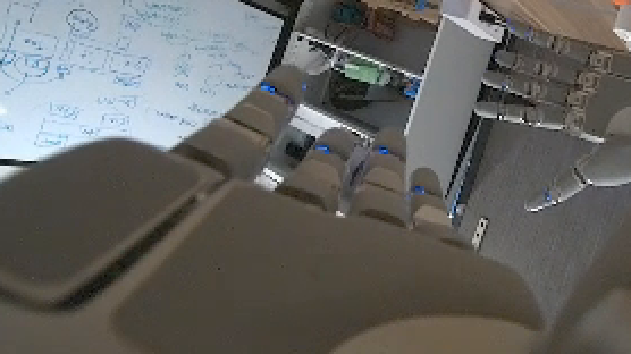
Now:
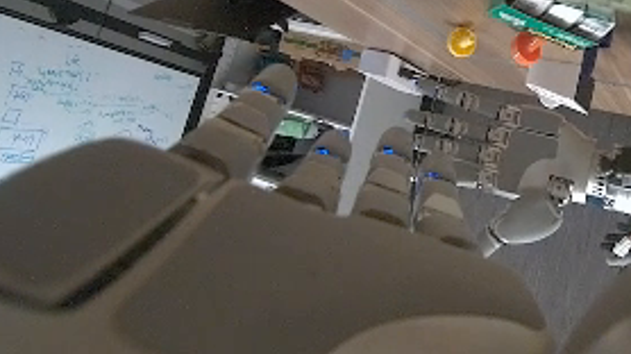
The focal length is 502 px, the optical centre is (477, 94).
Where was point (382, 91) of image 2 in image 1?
[460, 37]
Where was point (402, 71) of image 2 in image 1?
[484, 15]
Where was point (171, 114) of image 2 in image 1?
[257, 53]
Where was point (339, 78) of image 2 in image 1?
[411, 28]
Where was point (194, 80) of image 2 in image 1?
[278, 22]
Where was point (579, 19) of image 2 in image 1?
out of view
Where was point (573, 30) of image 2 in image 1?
out of view
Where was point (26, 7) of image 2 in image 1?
out of view
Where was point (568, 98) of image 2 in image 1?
out of view
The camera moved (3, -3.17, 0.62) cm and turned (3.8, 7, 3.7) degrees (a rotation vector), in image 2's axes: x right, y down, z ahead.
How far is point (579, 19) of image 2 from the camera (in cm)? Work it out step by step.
Same point in image 1: out of view, so can't triangulate
Depth ≈ 33.5 cm
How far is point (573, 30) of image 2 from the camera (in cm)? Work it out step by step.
Same point in image 1: out of view, so can't triangulate
Depth ≈ 34.2 cm
